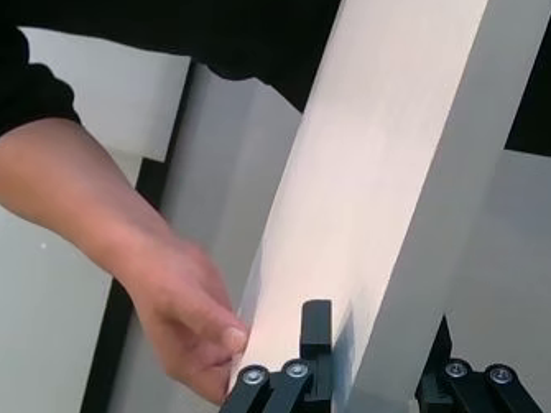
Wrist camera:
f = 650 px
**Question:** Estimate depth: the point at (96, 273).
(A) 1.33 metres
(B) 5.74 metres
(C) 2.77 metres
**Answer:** (A)

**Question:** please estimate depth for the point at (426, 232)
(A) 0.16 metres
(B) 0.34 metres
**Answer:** (A)

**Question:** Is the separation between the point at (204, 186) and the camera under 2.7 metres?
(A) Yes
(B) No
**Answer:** (A)

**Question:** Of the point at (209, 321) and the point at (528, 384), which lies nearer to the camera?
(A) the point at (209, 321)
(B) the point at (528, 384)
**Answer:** (A)

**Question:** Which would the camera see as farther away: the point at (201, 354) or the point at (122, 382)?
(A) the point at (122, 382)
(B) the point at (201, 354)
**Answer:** (A)

